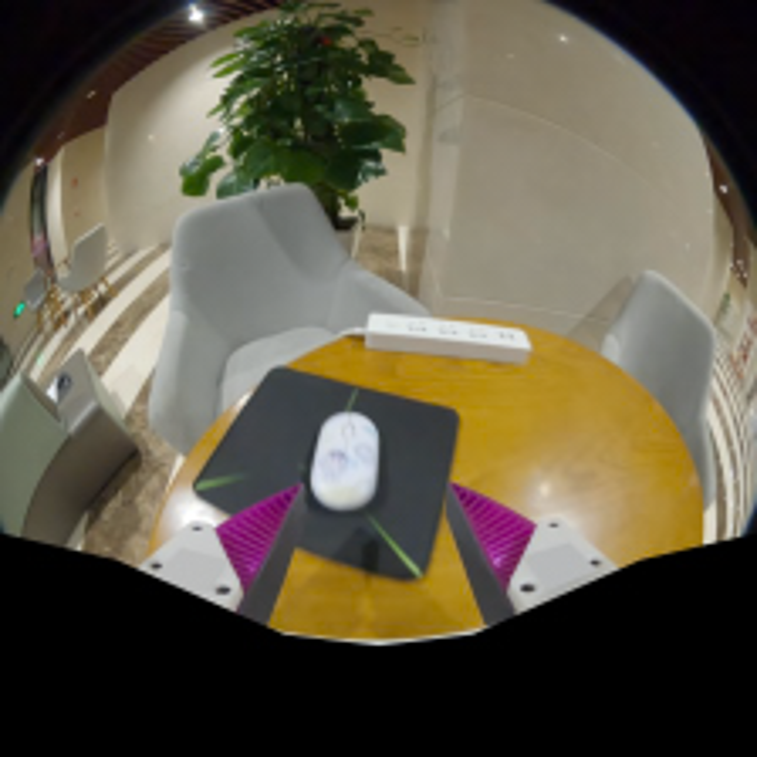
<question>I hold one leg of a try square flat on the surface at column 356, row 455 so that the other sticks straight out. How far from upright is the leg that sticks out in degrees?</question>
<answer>6 deg</answer>
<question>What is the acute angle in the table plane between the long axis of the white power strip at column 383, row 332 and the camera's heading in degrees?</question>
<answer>87 deg</answer>
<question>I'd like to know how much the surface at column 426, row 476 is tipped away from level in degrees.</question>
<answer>1 deg</answer>
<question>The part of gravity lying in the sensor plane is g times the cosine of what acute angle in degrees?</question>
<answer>47 deg</answer>
